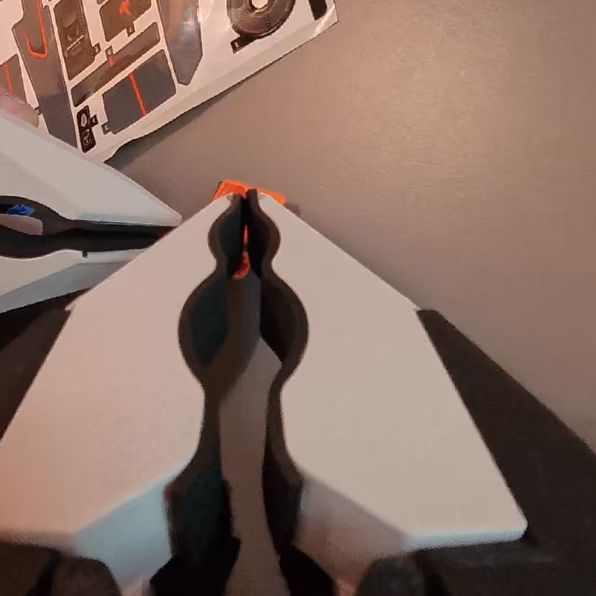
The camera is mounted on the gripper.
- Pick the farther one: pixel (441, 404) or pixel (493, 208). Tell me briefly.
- I'd go with pixel (493, 208).
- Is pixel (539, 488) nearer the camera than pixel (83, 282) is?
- Yes
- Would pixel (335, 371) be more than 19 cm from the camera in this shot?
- No
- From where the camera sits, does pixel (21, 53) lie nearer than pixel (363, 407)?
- No
